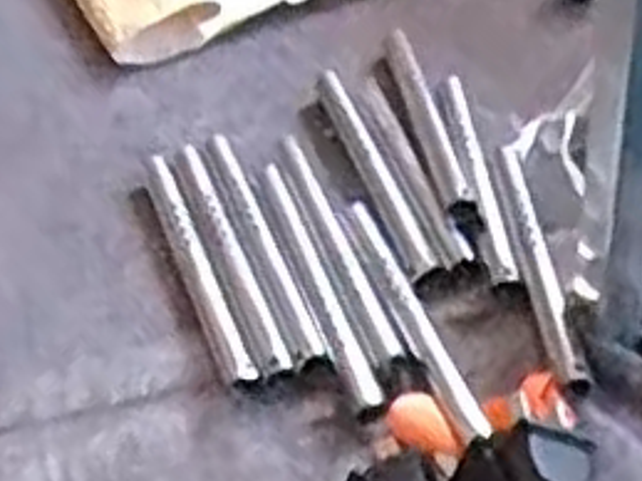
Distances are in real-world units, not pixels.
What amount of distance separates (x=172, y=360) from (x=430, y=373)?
8.4cm

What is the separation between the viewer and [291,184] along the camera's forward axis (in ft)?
1.646

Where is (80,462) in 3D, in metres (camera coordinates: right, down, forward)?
(-0.074, 0.068, 0.438)

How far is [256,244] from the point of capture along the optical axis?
1.566 ft

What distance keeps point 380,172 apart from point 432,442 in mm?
112

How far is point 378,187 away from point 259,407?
0.317ft

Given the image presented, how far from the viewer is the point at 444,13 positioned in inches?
22.15

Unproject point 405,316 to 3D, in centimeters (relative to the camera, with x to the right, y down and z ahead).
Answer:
(2.8, 2.5, 46.6)

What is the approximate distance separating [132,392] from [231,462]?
1.61 inches

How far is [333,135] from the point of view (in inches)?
20.56

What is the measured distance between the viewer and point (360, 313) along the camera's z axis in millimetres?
465

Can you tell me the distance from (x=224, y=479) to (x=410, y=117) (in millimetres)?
160

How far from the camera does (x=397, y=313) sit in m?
0.465

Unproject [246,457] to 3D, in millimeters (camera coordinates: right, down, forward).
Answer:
(-23, 68, 442)

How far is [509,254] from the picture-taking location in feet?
1.553

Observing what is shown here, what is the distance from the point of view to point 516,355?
17.82 inches

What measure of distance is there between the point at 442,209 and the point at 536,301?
5.3 cm

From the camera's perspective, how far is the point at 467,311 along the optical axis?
466 millimetres
